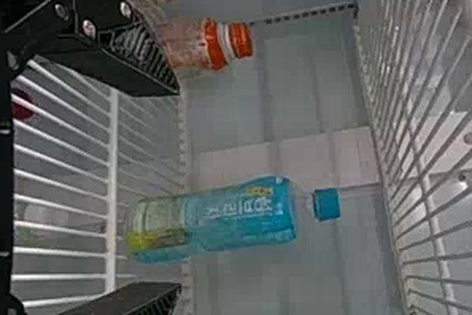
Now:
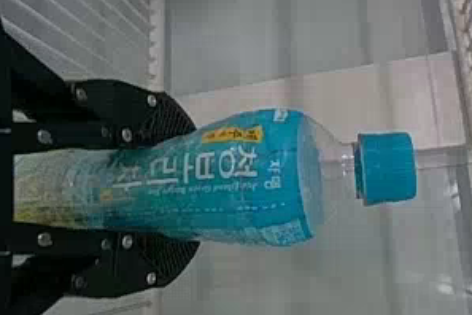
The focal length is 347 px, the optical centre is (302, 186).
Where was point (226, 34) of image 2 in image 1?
[228, 110]
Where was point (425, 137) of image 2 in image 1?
[354, 178]
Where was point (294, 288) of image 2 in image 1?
[280, 273]
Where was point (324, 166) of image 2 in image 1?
[300, 202]
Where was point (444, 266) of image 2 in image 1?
[369, 253]
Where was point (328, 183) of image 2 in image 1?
[301, 206]
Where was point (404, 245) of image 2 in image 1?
[346, 243]
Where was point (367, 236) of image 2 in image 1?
[324, 238]
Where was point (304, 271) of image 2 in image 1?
[285, 262]
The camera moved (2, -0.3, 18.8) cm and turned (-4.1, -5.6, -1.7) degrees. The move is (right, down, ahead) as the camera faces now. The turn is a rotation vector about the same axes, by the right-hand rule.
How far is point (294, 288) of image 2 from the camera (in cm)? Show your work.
In image 1: (280, 273)
Lens distortion: small
Corrected for the turn = (280, 273) rotated by (4.1, 5.6, 1.7) degrees = (312, 247)
Shift in y = 247 - 288 = -41 px
Pixels from centre = 247 - 186 = 61 px
Depth = (focal length * move down - pixels from centre * move ahead) / shift = (347 * (-0.3) - 61 * 18.8) / (-41) = (-104.1 - 1146.8) / (-41) = -1250.9 / (-41) = 30.5 cm
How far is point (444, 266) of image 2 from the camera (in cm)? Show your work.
In image 1: (369, 253)
Lens distortion: small
Corrected for the turn = (369, 253) rotated by (4.1, 5.6, 1.7) degrees = (402, 231)
Shift in x = 402 - 444 = -42 px
Pixels from centre = 402 - 302 = 100 px
Depth = (focal length * move right - pixels from centre * move ahead) / shift = (347 * 2 - 100 * 18.8) / (-42) = (694 - 1880) / (-42) = -1186 / (-42) = 28.2 cm
